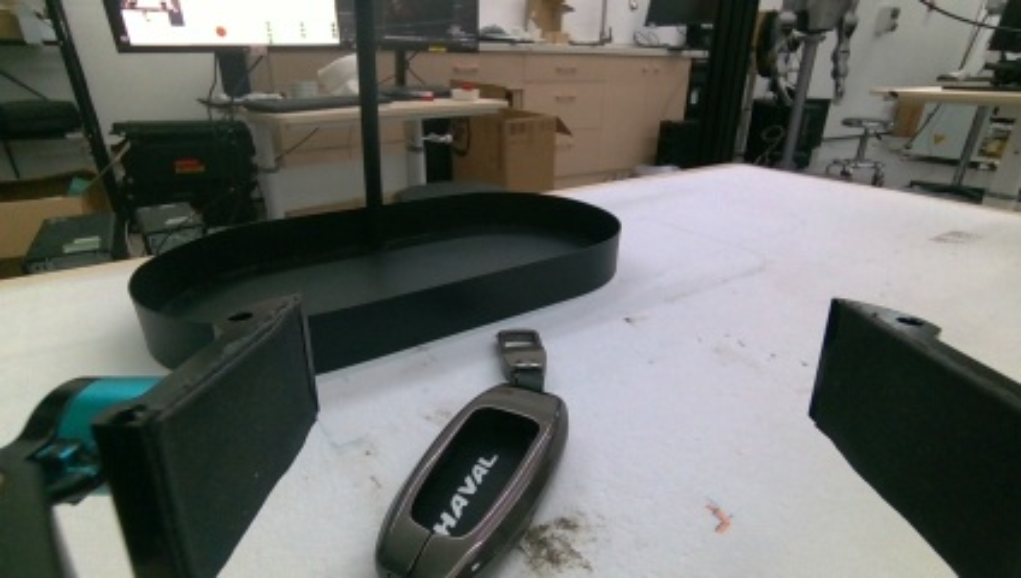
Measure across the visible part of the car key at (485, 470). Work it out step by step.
Physical span ≈ 3.8 cm
Edges: (435, 439), (535, 502)
Apparent span = √((535 − 435)² + (502 − 439)²) = 118 px
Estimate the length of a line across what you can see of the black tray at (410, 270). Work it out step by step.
Physical span ≈ 25.6 cm
Edges: (141, 318), (616, 251)
Apparent span = √((616 − 141)² + (318 − 251)²) = 480 px
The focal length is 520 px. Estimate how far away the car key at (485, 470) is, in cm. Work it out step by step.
Distance from the camera = focal length × physical span ÷ apparent span = 520 × 3.8 ÷ 118 = 16.7 cm
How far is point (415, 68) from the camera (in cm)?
243.9
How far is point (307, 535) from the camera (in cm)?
15.8
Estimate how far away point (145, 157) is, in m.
2.105
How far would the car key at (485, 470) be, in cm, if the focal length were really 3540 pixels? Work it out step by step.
Distance from the camera = focal length × physical span ÷ apparent span = 3540 × 3.8 ÷ 118 = 114.0 cm
